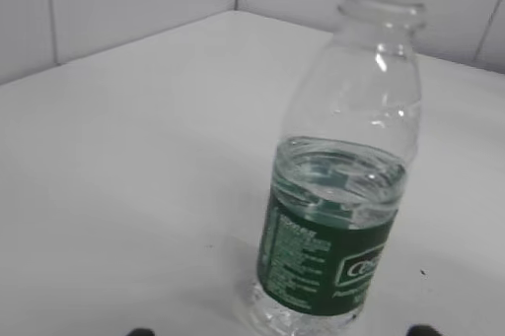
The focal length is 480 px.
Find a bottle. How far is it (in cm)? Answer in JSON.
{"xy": [339, 227], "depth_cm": 19.9}
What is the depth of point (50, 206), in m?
0.304
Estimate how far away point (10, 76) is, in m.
0.457
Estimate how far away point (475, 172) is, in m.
0.427
